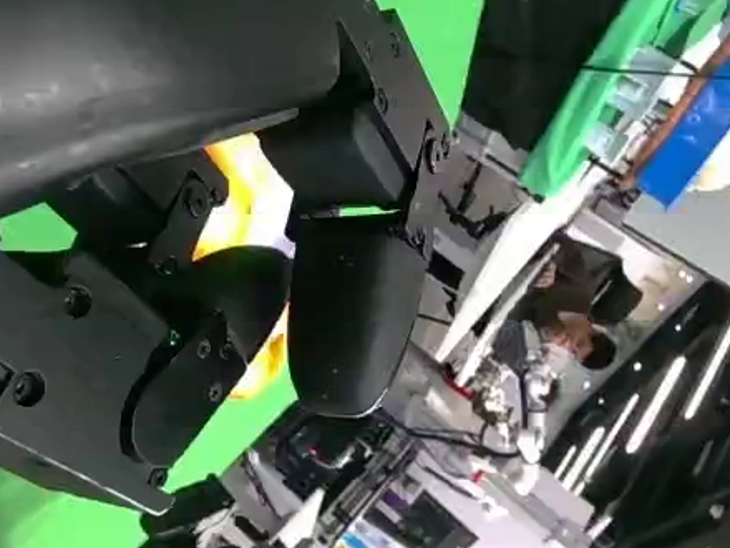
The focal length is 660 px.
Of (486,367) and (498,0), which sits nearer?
(498,0)

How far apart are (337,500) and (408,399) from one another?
0.620 meters

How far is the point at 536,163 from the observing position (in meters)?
1.074

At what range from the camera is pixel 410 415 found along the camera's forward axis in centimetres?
281.7

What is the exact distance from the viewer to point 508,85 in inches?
40.14

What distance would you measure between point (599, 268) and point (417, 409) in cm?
114.3

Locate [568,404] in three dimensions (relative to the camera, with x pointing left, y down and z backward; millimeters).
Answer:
(-1756, 1131, -5693)

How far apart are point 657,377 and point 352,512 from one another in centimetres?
374.0

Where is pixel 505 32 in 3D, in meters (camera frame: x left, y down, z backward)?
(-0.207, -0.359, -0.966)

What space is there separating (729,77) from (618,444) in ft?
16.743

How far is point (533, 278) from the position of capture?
2642 mm

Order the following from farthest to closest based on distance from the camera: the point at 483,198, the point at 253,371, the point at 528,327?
1. the point at 483,198
2. the point at 528,327
3. the point at 253,371

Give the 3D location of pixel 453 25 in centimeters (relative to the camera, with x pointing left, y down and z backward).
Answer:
(-8.1, -22.9, -60.0)

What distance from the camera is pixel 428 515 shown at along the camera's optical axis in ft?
10.041

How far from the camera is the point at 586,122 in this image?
98.1 centimetres

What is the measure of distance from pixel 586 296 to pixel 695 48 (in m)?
1.844

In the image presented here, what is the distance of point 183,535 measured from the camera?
390 mm

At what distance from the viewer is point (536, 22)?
0.925 m

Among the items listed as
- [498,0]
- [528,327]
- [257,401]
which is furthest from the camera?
[528,327]

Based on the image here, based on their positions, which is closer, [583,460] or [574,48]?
[574,48]

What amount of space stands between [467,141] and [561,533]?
2.014 m

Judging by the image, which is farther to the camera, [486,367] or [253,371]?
[486,367]

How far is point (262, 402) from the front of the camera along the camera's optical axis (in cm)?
79.7
